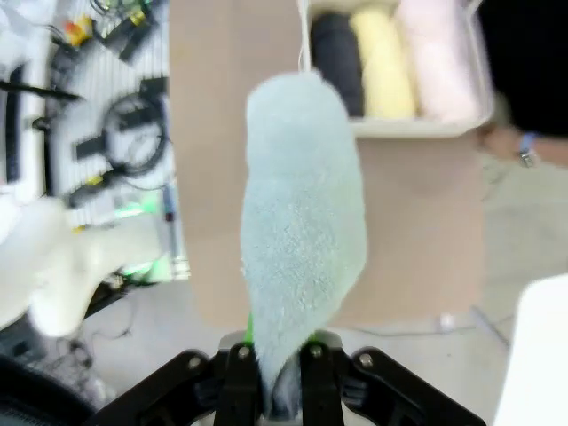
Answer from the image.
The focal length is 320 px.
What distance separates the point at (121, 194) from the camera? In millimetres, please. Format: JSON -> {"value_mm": 796}
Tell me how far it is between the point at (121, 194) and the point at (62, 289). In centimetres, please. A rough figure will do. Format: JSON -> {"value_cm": 40}
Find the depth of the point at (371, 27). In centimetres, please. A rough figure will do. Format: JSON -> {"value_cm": 47}
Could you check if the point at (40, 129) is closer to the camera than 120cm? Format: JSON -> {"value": true}
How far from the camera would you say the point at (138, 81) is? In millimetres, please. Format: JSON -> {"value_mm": 771}
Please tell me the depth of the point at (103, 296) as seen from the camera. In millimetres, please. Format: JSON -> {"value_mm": 1451}
